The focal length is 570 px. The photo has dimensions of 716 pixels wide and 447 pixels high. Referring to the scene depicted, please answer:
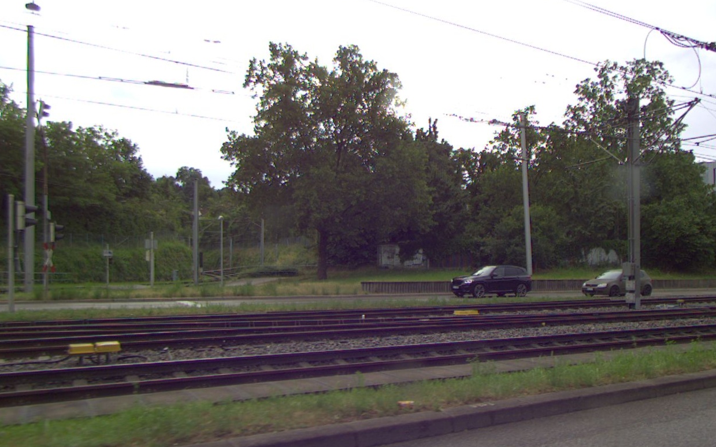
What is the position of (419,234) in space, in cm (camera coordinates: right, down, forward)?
(498, 91, 4564)

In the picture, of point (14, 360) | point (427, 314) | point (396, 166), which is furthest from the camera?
point (396, 166)

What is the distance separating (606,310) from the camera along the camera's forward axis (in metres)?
18.7

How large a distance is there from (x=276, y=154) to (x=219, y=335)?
115ft

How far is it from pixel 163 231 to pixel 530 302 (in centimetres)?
6575

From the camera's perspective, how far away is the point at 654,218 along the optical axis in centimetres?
4389

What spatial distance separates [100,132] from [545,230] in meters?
45.2

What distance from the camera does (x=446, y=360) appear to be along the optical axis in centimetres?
887

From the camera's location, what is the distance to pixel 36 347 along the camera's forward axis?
9445 millimetres

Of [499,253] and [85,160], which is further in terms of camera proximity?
[85,160]

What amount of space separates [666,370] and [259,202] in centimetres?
3459

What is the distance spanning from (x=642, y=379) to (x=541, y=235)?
36494mm

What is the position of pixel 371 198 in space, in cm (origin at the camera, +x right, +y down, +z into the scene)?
(88, -160, 3801)

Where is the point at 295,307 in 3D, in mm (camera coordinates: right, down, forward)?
(-2082, 2696, 18832)

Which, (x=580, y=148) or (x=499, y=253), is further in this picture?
(x=580, y=148)

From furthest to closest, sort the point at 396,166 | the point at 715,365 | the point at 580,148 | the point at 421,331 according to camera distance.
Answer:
the point at 580,148 > the point at 396,166 > the point at 421,331 > the point at 715,365

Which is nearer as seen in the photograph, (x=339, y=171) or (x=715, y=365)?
(x=715, y=365)

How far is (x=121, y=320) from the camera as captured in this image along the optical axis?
44.7ft

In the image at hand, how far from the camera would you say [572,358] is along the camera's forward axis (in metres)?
7.55

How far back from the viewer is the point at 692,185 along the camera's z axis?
176 ft

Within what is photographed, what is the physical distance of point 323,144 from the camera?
45.1 metres

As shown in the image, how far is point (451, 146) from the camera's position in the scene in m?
62.2

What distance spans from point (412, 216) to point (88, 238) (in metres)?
35.0
